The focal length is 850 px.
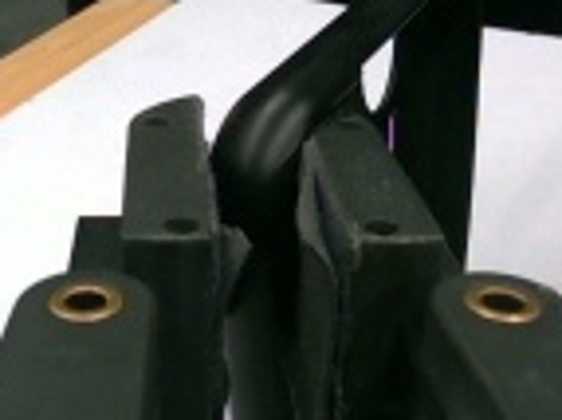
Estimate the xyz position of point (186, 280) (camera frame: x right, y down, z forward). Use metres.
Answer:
(-0.010, 0.007, 0.084)

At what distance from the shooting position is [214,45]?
58.2 centimetres

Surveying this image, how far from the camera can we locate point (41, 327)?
7.2 cm

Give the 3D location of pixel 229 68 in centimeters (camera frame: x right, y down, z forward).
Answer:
(-3.4, -9.2, 55.2)

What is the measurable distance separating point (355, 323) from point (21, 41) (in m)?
2.204

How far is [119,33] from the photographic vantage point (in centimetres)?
64.8

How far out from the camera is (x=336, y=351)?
0.090 metres

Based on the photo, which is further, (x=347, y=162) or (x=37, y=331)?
(x=347, y=162)

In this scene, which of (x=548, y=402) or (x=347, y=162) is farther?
(x=347, y=162)

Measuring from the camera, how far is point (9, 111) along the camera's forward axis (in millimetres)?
522

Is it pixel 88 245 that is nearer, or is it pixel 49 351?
pixel 49 351

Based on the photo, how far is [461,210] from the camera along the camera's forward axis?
14.7 centimetres

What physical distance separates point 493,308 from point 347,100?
0.045m

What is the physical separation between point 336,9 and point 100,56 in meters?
0.172

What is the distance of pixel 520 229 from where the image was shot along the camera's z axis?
406mm

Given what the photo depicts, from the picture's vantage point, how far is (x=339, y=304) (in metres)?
0.087
